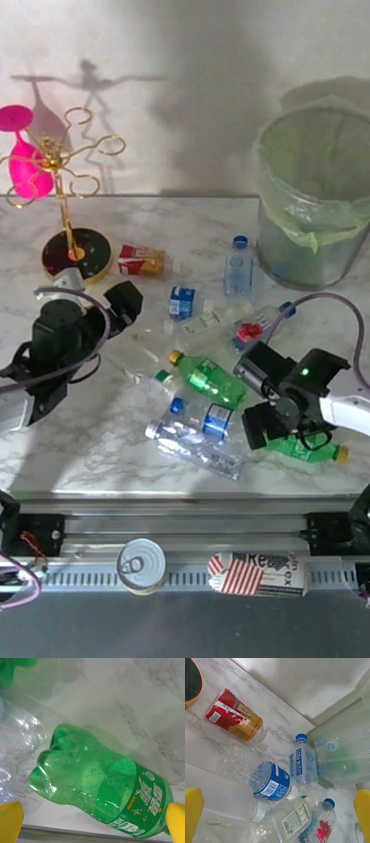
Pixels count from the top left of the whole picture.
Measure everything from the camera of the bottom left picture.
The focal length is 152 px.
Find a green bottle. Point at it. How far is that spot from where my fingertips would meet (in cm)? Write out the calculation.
Where the fingertips would meet: at (94, 810), depth ≈ 9.3 cm
Green bottle: at (97, 789), depth ≈ 11.2 cm
Ahead = object depth − fingertip depth = 11.2 − 9.3 = 1.9 cm
Right of the fingertips ≈ 0.2 cm
Down from the fingertips ≈ -0.8 cm
Distance = √(ahead² + right² + down²) = √(1.9² + 0.2² + (-0.8)²) = 2.1 cm
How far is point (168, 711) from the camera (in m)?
0.15
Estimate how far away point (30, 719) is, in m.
0.14
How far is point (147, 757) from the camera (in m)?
0.16
